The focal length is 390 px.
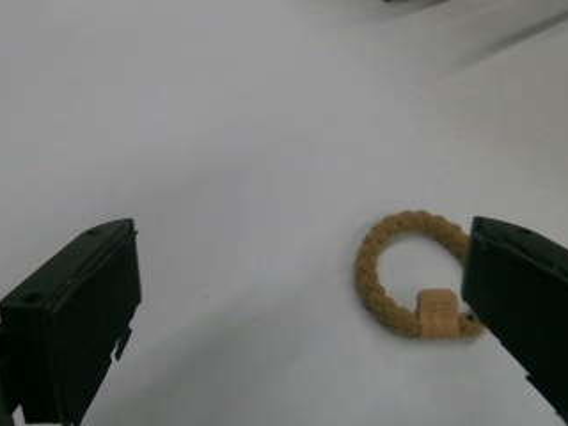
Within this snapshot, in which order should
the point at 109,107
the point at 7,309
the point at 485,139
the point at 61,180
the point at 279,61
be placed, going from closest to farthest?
the point at 7,309, the point at 61,180, the point at 109,107, the point at 485,139, the point at 279,61

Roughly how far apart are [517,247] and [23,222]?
169mm

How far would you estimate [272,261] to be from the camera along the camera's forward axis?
0.155 m

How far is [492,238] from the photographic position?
0.284ft

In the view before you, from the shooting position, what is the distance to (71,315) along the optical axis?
0.064 meters

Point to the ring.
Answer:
(405, 270)

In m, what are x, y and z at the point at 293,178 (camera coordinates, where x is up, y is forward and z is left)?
(0.016, 0.183, -0.004)

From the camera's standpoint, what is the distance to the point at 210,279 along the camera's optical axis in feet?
0.482

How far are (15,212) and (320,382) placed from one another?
0.138 meters

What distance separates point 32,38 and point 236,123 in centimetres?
14.6

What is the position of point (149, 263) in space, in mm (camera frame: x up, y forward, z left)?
(-20, 147, 52)

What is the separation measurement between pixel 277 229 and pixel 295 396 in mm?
66

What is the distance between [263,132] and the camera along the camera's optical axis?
20.0cm

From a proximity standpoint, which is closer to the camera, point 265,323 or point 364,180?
point 265,323

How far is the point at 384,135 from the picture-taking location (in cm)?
21.0

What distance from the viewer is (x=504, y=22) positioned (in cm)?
31.2

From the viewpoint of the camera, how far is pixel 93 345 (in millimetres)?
71

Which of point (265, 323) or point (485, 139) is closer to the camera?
point (265, 323)
